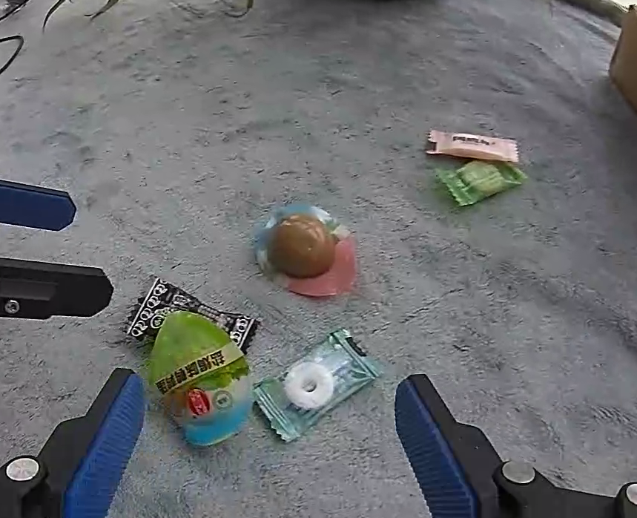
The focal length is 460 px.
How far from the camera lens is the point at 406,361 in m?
0.174

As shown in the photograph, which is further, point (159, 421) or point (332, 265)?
point (332, 265)

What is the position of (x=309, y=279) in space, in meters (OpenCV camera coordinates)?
(-0.004, 0.009, 0.193)

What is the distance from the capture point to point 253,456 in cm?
15.5

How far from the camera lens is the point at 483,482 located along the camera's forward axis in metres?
0.074

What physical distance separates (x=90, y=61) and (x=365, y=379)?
1.032 ft

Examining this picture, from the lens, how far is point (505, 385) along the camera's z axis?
16.5 cm

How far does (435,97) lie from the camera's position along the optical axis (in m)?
0.257

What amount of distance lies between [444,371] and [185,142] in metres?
0.182

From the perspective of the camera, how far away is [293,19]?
1.030 feet

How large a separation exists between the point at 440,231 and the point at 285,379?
9.7cm

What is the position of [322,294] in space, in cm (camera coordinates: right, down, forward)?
(0.2, 1.5, 18.9)

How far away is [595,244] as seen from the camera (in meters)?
0.198

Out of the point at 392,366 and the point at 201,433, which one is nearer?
the point at 201,433

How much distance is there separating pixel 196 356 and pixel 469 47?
272 mm

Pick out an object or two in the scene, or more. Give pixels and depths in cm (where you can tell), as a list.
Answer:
- blue-pink wrapper (301, 245): 18.7 cm
- pink packet (472, 145): 22.5 cm
- black wrapped candy (160, 312): 17.7 cm
- small green packet (479, 179): 21.5 cm
- green egg-shaped packet (201, 387): 15.0 cm
- white ring mint (316, 384)

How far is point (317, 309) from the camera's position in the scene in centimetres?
18.7

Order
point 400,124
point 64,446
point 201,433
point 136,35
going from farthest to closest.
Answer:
point 136,35 > point 400,124 > point 201,433 > point 64,446
